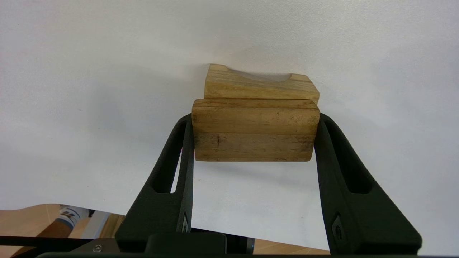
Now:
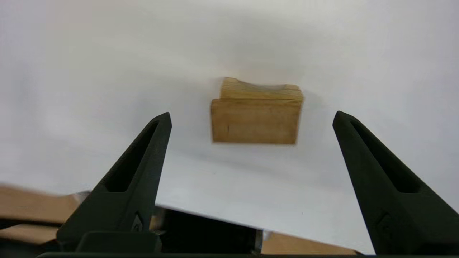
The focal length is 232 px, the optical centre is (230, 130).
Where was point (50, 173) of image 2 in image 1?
out of view
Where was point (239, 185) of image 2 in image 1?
[229, 194]
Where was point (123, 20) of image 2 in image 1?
out of view
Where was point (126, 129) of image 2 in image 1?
[82, 132]
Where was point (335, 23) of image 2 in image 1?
out of view
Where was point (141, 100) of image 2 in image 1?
[99, 95]
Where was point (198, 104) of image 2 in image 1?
[176, 99]
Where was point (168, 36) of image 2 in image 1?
out of view
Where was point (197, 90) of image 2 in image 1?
[174, 81]
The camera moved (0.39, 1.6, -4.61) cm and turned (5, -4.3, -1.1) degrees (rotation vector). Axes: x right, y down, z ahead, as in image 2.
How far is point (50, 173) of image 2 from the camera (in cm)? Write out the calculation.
In image 1: out of view, so can't triangulate
Depth by eye ~ 24.8 cm
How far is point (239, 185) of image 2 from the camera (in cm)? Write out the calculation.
In image 1: (229, 194)
Lens distortion: small
Without the rotation = (229, 194) rotated by (-5, 4.3, 1.1) degrees = (245, 217)
Disparity in y = 217 - 185 = 32 px
Pixels from centre = 217 - 130 = 87 px
Depth = (focal length * move down - pixels from centre * move ahead) / disparity = (232 * 1.6 - 87 * (-4.61)) / 32 = (371.2 - (-401.07)) / 32 = 772.27 / 32 = 24.1 cm
